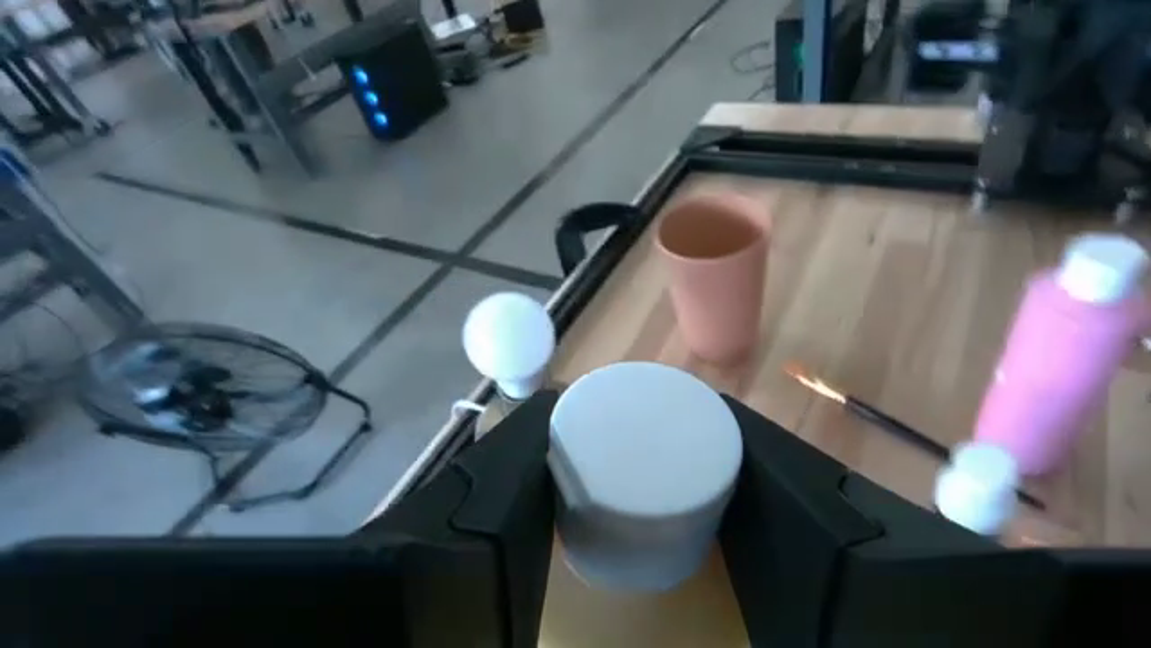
### Is the orange cup small enough across to fit a 3 centimetres opening?
nope

### Identify whichever of the tall pink bottle and the orange cup lies farther from the camera.
the orange cup

### How long is the orange cup please?
13.6 centimetres

### Q: distance between the tall pink bottle at (1081,317) and the orange cup at (713,234)?
24.0 centimetres

